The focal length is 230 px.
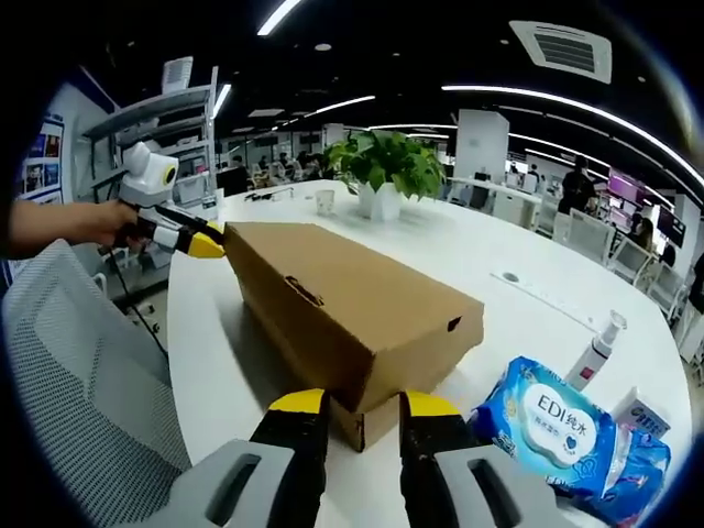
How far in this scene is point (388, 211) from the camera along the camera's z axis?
713mm

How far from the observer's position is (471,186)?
400.4 centimetres

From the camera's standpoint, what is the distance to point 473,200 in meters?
4.049

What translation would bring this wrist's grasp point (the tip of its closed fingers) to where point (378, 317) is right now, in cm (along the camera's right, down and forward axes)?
(-0.3, -3.8, -1.2)

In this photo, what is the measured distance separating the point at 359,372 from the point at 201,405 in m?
0.208

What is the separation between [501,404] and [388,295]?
0.139 m

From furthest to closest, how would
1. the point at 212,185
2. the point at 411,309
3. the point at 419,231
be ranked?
1. the point at 212,185
2. the point at 419,231
3. the point at 411,309

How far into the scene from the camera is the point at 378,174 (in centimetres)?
55.8

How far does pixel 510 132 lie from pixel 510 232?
6.197 metres

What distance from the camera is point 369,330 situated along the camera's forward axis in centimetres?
10.2

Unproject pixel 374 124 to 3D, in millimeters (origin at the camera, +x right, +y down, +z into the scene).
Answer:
(325, -4362, 5356)

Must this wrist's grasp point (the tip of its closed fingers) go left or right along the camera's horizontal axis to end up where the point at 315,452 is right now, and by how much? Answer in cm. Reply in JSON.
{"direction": "left", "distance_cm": 2.7}

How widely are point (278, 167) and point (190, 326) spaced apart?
5.950 metres

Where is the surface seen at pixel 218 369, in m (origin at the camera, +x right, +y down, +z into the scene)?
(-0.169, 0.101, 0.222)

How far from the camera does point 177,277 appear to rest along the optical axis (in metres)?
0.396

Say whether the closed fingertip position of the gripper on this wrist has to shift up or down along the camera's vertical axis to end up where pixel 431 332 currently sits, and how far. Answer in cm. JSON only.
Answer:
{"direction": "up", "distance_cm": 3.0}

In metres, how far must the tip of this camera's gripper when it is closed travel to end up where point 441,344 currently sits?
0.040

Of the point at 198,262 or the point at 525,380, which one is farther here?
the point at 198,262

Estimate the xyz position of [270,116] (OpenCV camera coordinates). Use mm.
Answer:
(-2436, -4385, 4601)

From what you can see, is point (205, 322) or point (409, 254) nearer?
point (205, 322)

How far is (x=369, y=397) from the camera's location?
9.7 centimetres

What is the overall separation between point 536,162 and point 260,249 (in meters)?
7.260

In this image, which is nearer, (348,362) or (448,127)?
(348,362)

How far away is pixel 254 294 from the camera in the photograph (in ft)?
0.568

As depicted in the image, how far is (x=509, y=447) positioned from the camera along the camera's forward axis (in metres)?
0.123

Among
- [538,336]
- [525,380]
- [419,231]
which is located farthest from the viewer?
[419,231]

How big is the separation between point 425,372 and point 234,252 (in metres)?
0.209
